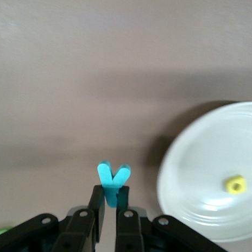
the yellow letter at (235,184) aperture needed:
1.1 inches.
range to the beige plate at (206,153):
10.4 inches.
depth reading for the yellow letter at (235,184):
11.0 inches.
